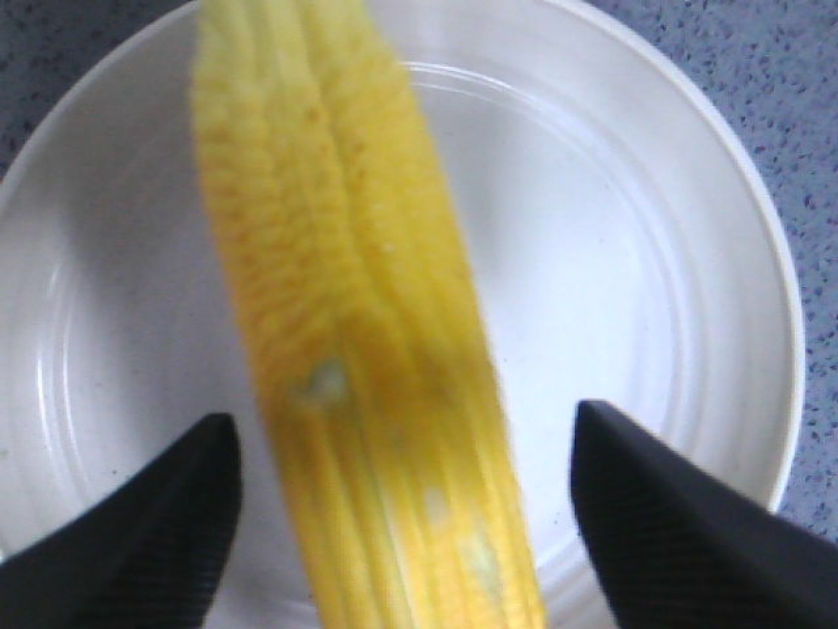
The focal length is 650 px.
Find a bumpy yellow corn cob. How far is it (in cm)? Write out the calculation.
Position in the image: (333, 219)
Edges: (246, 347), (471, 287)
Span in pixels = √((471 - 246)² + (347 - 287)²) = 233 px
Actual span ≈ 3.8 cm
Depth = focal length × actual span / span in pixels = 650 × 3.8 / 233 = 10.6 cm
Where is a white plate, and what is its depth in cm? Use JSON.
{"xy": [633, 262], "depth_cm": 17.4}
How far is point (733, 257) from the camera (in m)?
0.17
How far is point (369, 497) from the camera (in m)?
0.10
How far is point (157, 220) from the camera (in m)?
0.16
